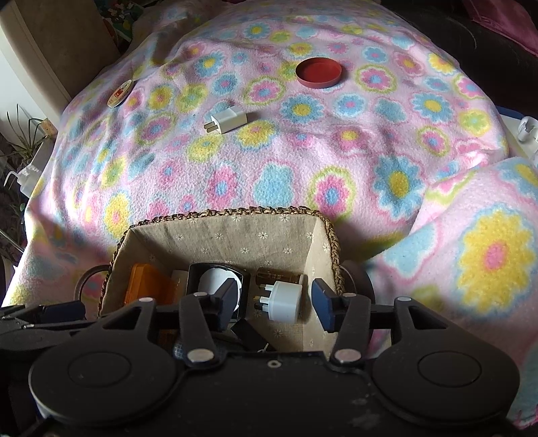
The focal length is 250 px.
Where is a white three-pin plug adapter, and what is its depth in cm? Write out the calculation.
Location: (284, 301)
Opposite edges: (274, 321), (280, 281)
Apparent size = √((280 - 274)² + (321 - 281)²) = 40 px
Actual size ≈ 4.1 cm
Depth = focal length · actual size / apparent size = 250 · 4.1 / 40 = 25.6 cm
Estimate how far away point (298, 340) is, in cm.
24.7
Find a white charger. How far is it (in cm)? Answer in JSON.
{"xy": [228, 119], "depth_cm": 30.0}
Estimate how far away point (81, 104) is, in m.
0.423
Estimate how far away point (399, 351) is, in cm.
5.4
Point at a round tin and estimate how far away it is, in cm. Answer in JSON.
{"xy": [119, 94], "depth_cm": 39.8}
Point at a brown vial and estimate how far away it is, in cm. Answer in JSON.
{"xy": [277, 275], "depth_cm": 27.1}
